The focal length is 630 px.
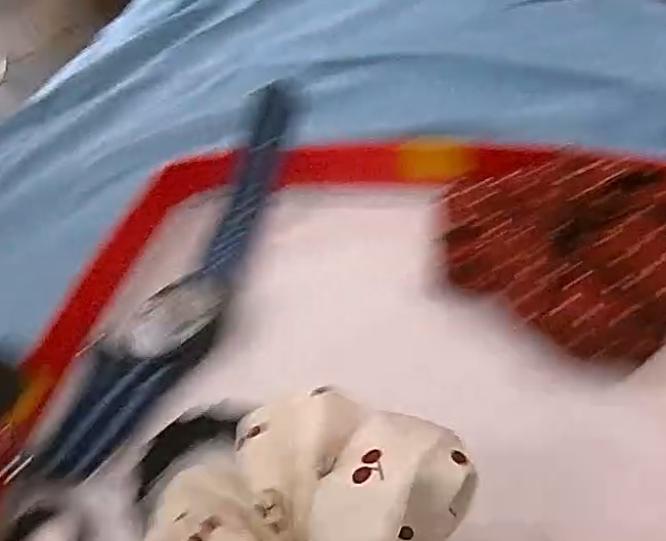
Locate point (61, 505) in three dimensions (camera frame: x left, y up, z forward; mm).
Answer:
(104, -85, 211)

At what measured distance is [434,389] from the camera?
19.2 cm

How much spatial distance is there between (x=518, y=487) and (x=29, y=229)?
0.339 meters

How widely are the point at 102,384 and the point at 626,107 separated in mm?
255

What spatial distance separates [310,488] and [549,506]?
0.072 meters

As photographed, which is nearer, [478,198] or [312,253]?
[478,198]

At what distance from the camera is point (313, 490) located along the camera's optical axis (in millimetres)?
127

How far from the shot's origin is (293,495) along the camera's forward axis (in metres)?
0.129

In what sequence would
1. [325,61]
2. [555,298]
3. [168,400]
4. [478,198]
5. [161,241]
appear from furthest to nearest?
[325,61] → [161,241] → [168,400] → [478,198] → [555,298]

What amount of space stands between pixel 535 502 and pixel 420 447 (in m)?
0.059

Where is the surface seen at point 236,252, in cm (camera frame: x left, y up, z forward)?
(4.0, 0.8, 26.2)

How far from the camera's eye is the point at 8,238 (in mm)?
378

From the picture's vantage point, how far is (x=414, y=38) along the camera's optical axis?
1.189 feet

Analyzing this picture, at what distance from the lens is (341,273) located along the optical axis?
0.241m

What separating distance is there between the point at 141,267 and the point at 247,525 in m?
0.187

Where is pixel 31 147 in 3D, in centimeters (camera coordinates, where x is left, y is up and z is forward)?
(23.9, 11.1, 46.4)

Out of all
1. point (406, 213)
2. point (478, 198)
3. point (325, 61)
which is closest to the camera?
point (478, 198)

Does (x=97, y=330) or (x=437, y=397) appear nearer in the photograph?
(x=437, y=397)

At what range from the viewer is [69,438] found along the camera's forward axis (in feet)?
0.689

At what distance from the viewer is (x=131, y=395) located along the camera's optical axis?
0.730 ft

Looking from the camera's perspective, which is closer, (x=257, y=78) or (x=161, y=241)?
(x=161, y=241)

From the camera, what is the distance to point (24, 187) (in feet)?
1.369

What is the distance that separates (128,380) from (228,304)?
0.165 feet
